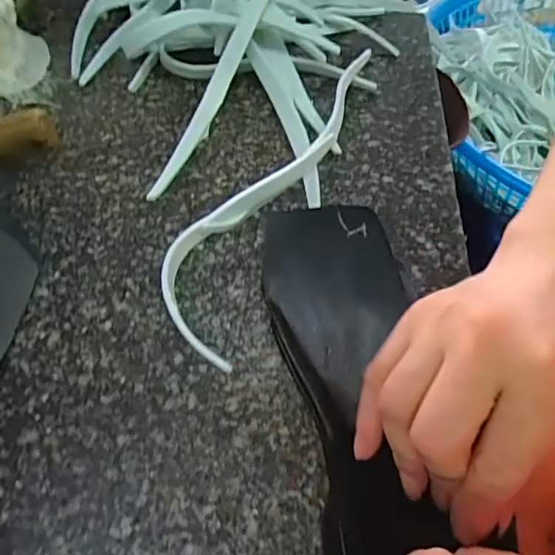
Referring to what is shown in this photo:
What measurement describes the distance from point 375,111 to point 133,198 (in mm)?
186

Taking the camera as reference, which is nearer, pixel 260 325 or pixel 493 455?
pixel 493 455

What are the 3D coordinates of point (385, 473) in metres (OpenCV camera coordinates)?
(0.049, 0.088, 0.230)

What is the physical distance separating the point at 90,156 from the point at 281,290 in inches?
6.71

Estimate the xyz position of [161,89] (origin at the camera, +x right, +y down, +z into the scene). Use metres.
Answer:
(-0.086, -0.140, 0.381)

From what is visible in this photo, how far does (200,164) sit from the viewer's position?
0.340m

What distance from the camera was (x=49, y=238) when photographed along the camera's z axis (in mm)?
303

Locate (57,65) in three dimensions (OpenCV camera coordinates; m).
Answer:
(-0.167, -0.161, 0.388)

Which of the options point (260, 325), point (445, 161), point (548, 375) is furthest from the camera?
point (445, 161)

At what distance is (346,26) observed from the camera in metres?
0.421

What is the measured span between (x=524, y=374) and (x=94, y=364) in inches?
7.75

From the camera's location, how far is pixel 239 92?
15.04 inches

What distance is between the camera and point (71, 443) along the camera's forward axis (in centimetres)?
23.8

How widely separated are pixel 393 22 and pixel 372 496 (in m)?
0.384

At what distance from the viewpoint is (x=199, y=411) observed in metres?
0.248

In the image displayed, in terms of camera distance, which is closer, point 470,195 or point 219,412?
point 219,412

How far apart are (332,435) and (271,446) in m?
0.029

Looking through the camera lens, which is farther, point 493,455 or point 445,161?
point 445,161

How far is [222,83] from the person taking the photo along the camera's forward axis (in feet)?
1.223

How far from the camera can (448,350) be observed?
196mm

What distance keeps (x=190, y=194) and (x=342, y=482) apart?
19.3 cm

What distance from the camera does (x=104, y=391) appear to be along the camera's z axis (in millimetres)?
252

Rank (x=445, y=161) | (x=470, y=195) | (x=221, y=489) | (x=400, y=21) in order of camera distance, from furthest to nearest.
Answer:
1. (x=470, y=195)
2. (x=400, y=21)
3. (x=445, y=161)
4. (x=221, y=489)
